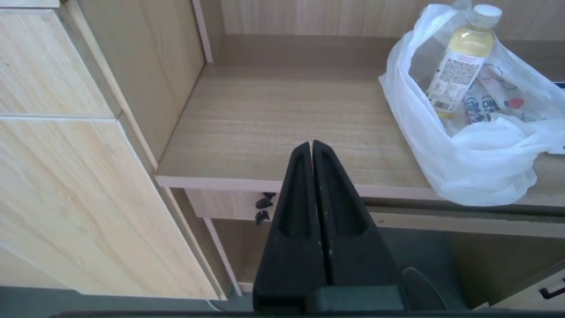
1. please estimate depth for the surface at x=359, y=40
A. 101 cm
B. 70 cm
B
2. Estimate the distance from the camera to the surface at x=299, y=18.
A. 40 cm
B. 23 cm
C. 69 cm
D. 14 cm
C
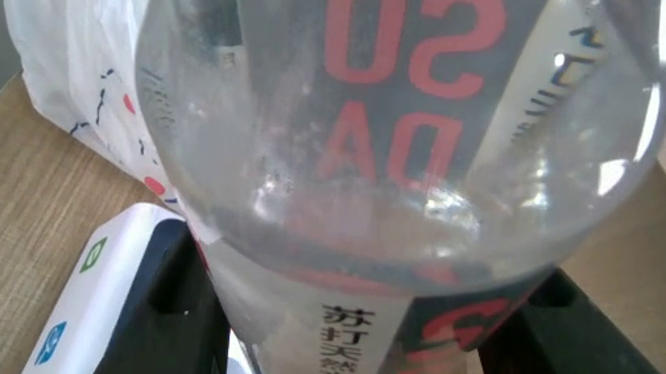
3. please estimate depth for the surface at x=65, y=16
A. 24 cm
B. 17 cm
A
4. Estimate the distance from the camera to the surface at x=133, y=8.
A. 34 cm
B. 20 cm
B
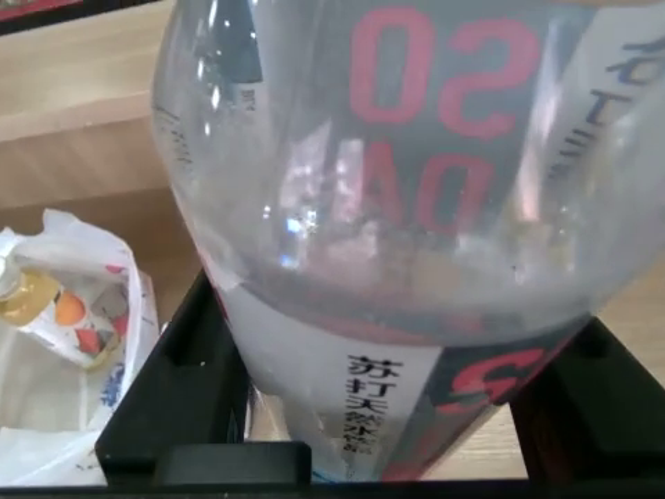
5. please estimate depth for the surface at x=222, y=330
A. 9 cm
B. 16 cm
A
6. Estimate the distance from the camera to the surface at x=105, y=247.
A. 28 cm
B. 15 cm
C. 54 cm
C
